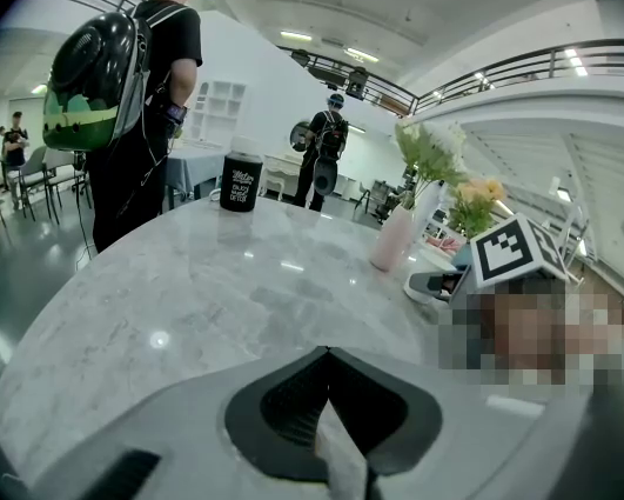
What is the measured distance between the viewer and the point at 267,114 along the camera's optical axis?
2.72 metres

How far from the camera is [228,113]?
2542 millimetres

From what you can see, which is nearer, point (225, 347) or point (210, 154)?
point (225, 347)

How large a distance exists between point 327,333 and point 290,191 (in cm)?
337.8

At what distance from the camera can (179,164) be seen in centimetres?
75.2

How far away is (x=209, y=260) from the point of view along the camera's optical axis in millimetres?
221

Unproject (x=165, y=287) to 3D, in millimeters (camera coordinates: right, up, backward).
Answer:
(-158, -38, -161)

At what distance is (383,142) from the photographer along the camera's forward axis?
4.26 meters

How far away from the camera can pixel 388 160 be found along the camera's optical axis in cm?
448.8

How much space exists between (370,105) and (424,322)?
17.247 ft

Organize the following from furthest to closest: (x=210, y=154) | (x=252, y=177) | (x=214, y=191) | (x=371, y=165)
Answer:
(x=371, y=165) → (x=210, y=154) → (x=214, y=191) → (x=252, y=177)

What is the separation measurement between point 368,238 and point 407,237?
18.9cm

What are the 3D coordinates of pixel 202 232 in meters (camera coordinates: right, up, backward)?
(-0.182, 0.031, -0.275)

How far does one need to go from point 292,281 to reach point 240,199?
9.49 inches

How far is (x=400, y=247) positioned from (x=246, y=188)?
0.34 metres

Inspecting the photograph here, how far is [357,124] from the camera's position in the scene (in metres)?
3.93

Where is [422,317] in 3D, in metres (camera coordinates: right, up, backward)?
(0.174, -0.106, -0.239)

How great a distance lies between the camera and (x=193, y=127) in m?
2.54

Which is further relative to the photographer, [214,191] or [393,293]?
[214,191]

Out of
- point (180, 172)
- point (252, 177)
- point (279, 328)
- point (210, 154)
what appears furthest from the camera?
point (210, 154)

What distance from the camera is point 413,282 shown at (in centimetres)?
24.1

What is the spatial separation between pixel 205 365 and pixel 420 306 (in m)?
0.31

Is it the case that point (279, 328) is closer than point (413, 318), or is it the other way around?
point (279, 328)
